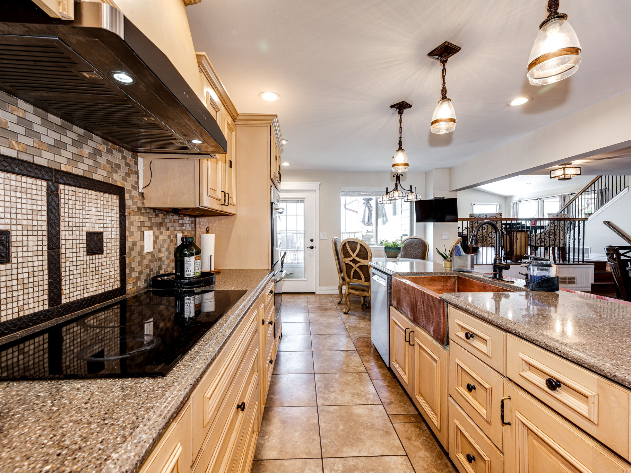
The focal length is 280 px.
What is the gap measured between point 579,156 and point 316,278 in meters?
4.11

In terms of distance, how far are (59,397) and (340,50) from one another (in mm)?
2085

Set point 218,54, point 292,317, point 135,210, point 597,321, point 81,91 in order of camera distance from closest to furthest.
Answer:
point 81,91, point 597,321, point 135,210, point 218,54, point 292,317

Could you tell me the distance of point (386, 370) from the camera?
2467 millimetres

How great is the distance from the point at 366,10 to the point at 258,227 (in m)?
1.70

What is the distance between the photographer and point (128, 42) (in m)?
0.65

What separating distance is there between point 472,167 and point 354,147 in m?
2.14

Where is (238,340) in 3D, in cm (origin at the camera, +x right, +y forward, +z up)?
(-31, 111, -42)

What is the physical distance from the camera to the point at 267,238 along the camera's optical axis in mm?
2476

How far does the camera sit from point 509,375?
103cm

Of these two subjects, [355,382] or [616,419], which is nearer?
[616,419]

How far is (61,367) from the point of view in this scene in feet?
2.15

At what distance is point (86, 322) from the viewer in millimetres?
1011

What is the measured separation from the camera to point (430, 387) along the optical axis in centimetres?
163

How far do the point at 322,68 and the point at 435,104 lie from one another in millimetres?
1237

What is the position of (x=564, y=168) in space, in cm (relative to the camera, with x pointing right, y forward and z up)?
(331, 373, 91)

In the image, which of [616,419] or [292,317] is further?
[292,317]

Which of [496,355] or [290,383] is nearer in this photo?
[496,355]

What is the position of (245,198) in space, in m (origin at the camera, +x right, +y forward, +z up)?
(-0.63, 2.49, 0.34)

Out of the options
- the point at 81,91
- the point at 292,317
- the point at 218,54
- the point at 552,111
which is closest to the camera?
the point at 81,91

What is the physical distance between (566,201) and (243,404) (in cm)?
998

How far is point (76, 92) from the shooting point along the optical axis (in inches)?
33.4

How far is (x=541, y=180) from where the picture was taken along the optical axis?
773cm
